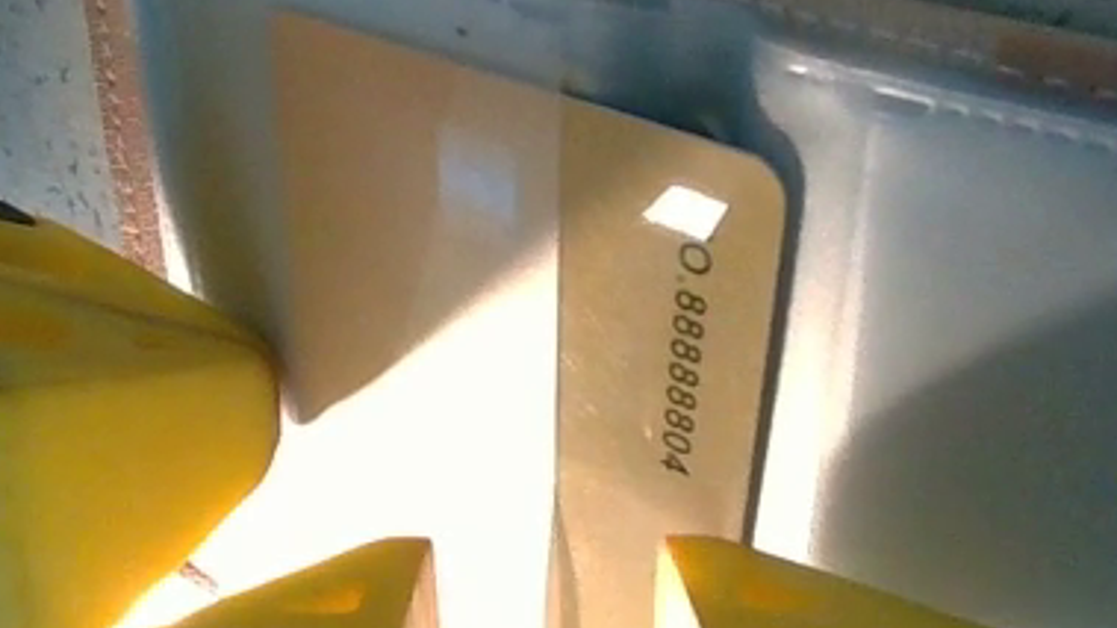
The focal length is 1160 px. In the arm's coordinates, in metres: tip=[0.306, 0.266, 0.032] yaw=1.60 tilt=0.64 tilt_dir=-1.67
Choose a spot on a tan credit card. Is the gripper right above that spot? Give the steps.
Tan credit card: pixel (599, 331)
Where the gripper would land: (655, 486)
Offset right in the image ≈ -0.007 m
Offset up in the image ≈ 0.014 m
Image right, in the arm's axes = (cos(yaw), sin(yaw)) = (cos(1.60), sin(1.60)) = (-0.029, 1.000)
Image up, in the arm's axes = (-sin(yaw), cos(yaw)) = (-1.000, -0.029)
Move = offset right × image right + offset up × image up = -0.007 × (-0.029, 1.000) + 0.014 × (-1.000, -0.029) = (-0.014, -0.007) m
New position = tip + move = (0.306, 0.266) + (-0.014, -0.007) = (0.292, 0.259) m
Length of the move = √((-0.014)² + (-0.007)²) = 0.016 m
Lined up (within 0.02 m)? 0.016 < 0.02, so yes
